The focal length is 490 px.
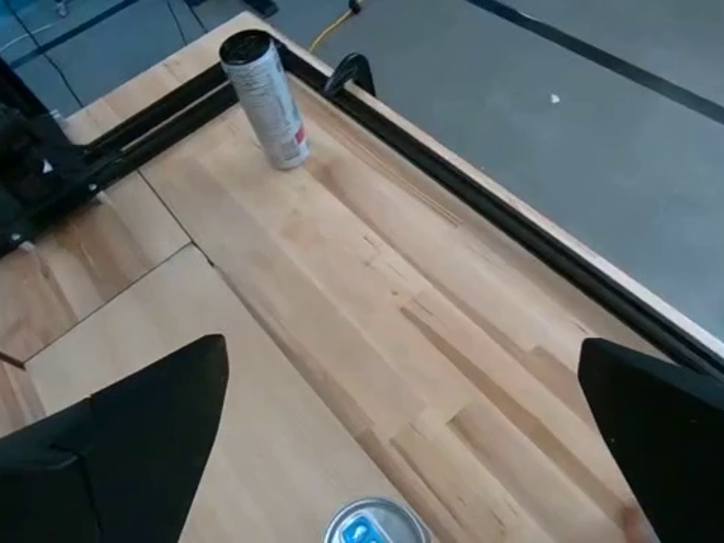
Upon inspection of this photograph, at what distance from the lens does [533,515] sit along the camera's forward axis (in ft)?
1.25

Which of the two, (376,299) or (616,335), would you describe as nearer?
(616,335)

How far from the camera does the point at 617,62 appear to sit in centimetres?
183.7

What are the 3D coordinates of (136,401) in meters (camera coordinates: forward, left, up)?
(0.072, 0.033, -0.019)

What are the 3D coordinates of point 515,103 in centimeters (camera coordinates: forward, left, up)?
(181.5, -57.4, 63.0)

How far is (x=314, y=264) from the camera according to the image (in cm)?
53.6

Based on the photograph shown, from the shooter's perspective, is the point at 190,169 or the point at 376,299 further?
the point at 190,169

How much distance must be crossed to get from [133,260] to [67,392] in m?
0.18

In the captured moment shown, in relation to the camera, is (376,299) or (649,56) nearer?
(376,299)

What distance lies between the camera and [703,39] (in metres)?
1.83

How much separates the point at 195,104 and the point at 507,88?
149.2 cm

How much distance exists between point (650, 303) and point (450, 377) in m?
0.19

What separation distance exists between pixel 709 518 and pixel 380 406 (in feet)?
1.26

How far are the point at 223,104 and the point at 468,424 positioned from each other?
1.777 feet

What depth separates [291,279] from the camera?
53.0 centimetres

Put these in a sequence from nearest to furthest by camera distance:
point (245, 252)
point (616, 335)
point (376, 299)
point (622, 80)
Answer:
point (616, 335)
point (376, 299)
point (245, 252)
point (622, 80)

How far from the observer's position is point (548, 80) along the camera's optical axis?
1848 mm

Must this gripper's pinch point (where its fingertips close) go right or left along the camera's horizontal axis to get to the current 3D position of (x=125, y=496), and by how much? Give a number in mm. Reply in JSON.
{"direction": "left", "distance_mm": 46}

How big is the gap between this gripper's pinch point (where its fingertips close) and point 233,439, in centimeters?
34.3

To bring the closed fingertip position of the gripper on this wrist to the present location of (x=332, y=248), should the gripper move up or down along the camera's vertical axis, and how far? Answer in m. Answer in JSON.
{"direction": "up", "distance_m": 0.045}

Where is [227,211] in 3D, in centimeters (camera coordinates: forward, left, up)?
(59.6, 16.4, 7.2)

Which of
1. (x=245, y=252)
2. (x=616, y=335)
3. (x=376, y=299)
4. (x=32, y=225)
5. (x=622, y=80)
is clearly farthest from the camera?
(x=622, y=80)

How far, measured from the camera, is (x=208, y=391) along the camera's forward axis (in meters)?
0.09

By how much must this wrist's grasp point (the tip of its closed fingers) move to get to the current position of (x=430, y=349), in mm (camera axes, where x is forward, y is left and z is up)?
(356, -53, -55)

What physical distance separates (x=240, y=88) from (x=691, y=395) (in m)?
0.52

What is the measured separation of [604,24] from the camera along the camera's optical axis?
1960mm

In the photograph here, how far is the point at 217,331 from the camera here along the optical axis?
462mm
